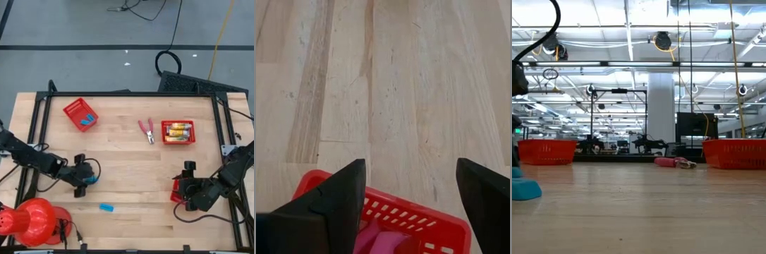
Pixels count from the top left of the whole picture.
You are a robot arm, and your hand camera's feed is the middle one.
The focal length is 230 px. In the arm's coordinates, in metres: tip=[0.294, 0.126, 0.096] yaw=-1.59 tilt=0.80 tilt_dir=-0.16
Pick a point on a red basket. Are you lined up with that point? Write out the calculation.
Red basket: at (395, 216)
Going straight down, the gripper lands at: (384, 196)
Offset right in the picture ≈ 0.004 m
Offset up in the picture ≈ -0.018 m
Picture right, in the arm's axes = (cos(yaw), sin(yaw)) = (cos(-1.59), sin(-1.59)) = (-0.019, -1.000)
Picture up, in the arm's axes = (-sin(yaw), cos(yaw)) = (1.000, -0.019)
Move = offset right × picture right + offset up × picture up = 0.004 × (-0.019, -1.000) + (-0.018) × (1.000, -0.019) = (-0.018, -0.004) m
New position = tip + move = (0.294, 0.126) + (-0.018, -0.004) = (0.276, 0.122) m
Length of the move = √((-0.018)² + (-0.004)²) = 0.018 m
Lined up (within 0.02 m)? 0.018 < 0.02, so yes
